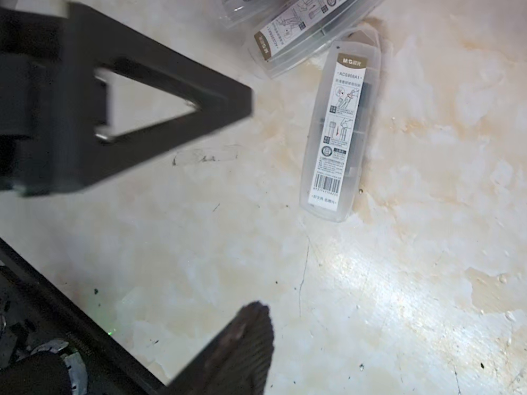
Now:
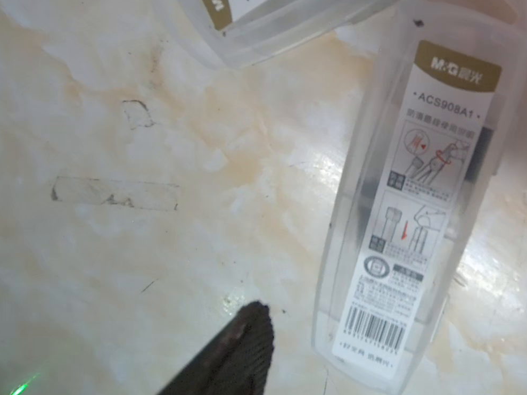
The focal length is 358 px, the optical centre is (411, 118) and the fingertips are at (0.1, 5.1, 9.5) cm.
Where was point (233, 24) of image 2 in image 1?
[271, 57]
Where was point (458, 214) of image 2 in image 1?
[360, 124]
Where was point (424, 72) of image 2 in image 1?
[340, 64]
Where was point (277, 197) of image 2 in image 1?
[286, 141]
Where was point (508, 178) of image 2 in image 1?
[384, 112]
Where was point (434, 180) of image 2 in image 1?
[347, 106]
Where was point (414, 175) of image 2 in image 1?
[340, 105]
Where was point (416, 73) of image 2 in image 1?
[337, 65]
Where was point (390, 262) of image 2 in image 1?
[332, 147]
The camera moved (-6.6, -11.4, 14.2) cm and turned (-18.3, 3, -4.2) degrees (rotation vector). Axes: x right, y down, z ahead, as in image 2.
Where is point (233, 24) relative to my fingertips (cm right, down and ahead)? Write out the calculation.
Match in image 1: (271, 57)
Lens distortion: small
Without the rotation = (271, 57) rotated by (18.3, -3, 4.2) degrees = (240, -88)
Disparity in y = -88 - 24 = -112 px
Pixels from centre = -88 - 118 = -206 px
Depth = (focal length * move down - pixels from centre * move ahead) / disparity = (358 * (-11.4) - (-206) * 14.2) / (-112) = (-4081.2 - (-2925.2)) / (-112) = -1156 / (-112) = 10.3 cm
Right of the camera: about -5.1 cm
Down from the camera: about -2.5 cm
From the fingertips = (right, down, depth) - fingertips = (-5.1, -2.5, 10.3) - (0.1, 5.1, 9.5) = (-5.2, -7.6, 0.8) cm
Is that point where the fingertips would close? no
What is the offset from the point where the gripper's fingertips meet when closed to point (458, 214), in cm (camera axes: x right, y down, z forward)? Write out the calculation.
Match in image 1: (360, 124)
Lens distortion: small
Without the rotation = (360, 124) rotated by (18.3, -3, 4.2) degrees = (342, 1)
Disparity in y = 1 - 214 = -213 px
Pixels from centre = 1 - 118 = -117 px
Depth = (focal length * move down - pixels from centre * move ahead) / disparity = (358 * (-11.4) - (-117) * 14.2) / (-213) = (-4081.2 - (-1661.4)) / (-213) = -2419.8 / (-213) = 11.4 cm
Right of the camera: about 1.5 cm
Down from the camera: about 2.9 cm
From the fingertips = (right, down, depth) - fingertips = (1.5, 2.9, 11.4) - (0.1, 5.1, 9.5) = (1.4, -2.2, 1.9) cm
Is that point where the fingertips would close? no
